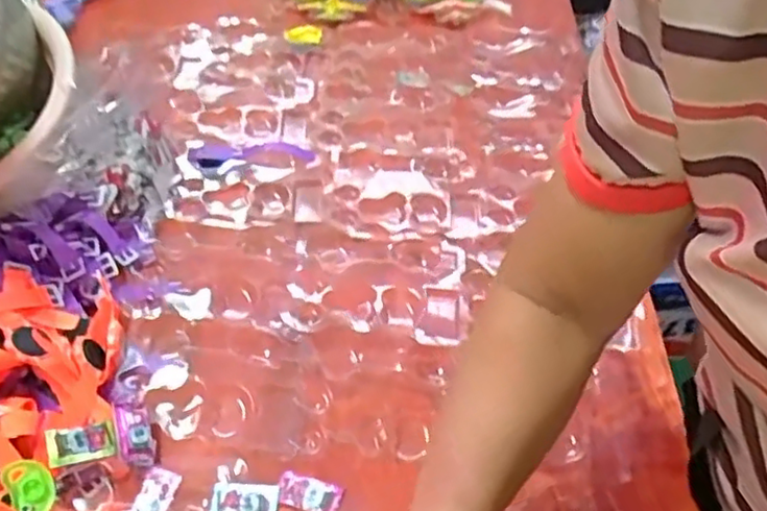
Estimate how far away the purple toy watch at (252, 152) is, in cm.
77.5
